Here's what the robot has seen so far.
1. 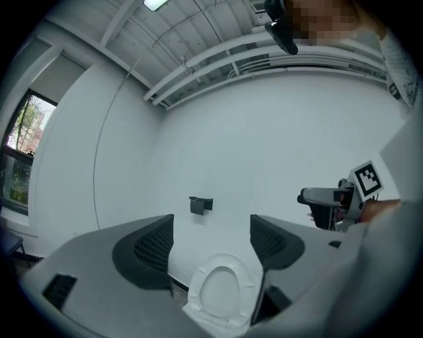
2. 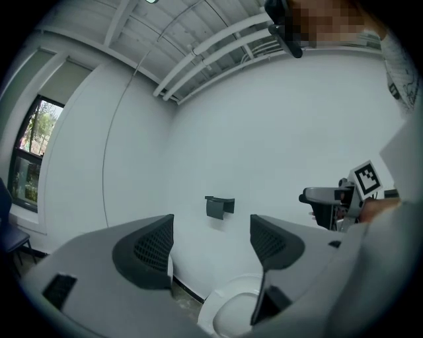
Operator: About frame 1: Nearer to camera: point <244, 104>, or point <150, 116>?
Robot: Point <244, 104>
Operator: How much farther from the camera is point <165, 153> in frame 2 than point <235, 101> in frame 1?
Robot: 17.2 inches
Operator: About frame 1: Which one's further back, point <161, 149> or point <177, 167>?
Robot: Point <161, 149>
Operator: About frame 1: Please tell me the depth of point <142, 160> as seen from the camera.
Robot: 53.4 inches
